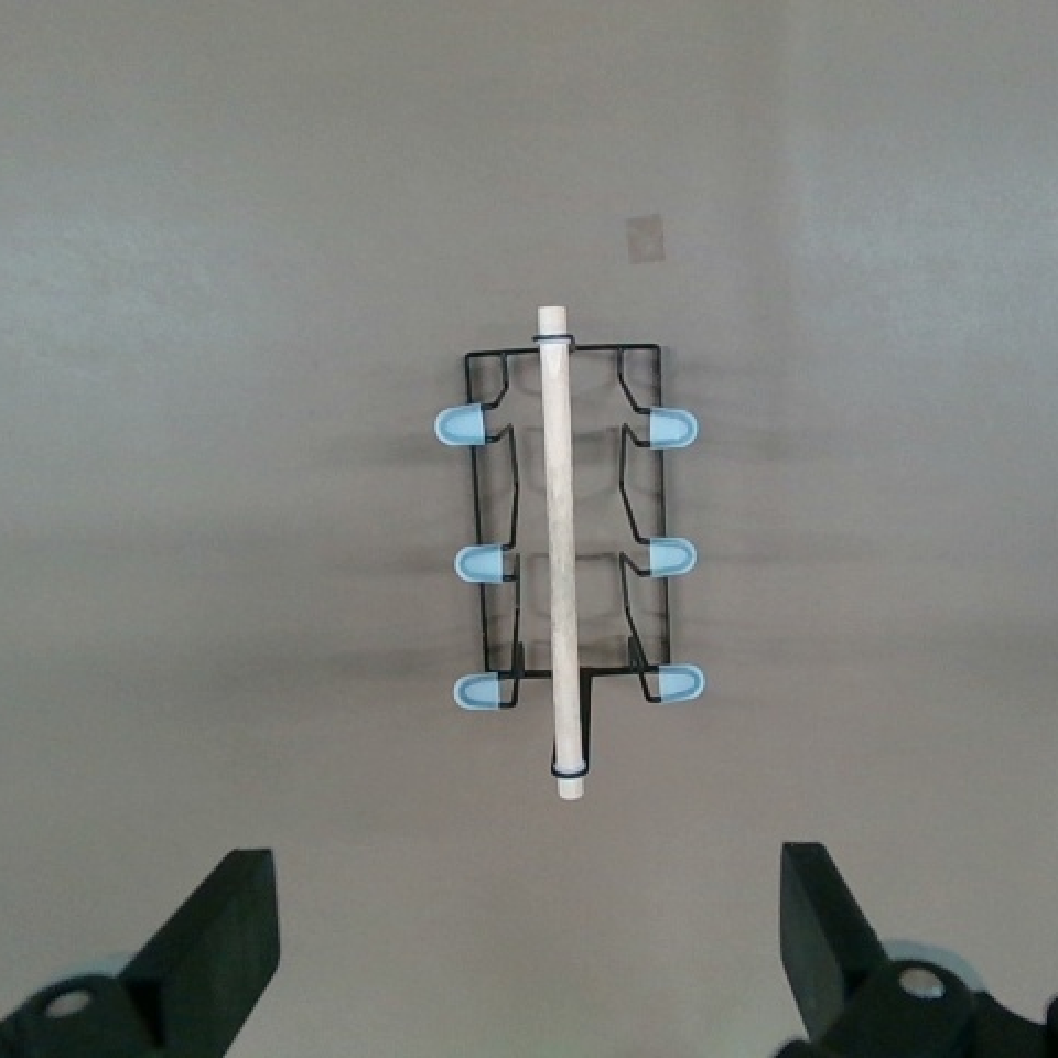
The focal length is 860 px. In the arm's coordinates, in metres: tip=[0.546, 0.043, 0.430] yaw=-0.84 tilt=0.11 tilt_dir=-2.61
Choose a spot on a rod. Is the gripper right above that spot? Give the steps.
Rod: pixel (552, 331)
Where the gripper would land: (585, 505)
Gap right in the image ≈ -0.011 m
Gap up in the image ≈ 0.111 m
Image right, in the arm's axes = (cos(yaw), sin(yaw)) = (cos(-0.84), sin(-0.84)) = (0.667, -0.745)
Image up, in the arm's axes = (-sin(yaw), cos(yaw)) = (0.745, 0.667)
Move = gap right × image right + gap up × image up = -0.011 × (0.667, -0.745) + 0.111 × (0.745, 0.667) = (0.075, 0.082) m
New position = tip + move = (0.546, 0.043) + (0.075, 0.082) = (0.621, 0.125) m
Length of the move = √(0.075² + 0.082²) = 0.111 m
Lined up (within 0.02 m)? 0.111 ≥ 0.02, so no
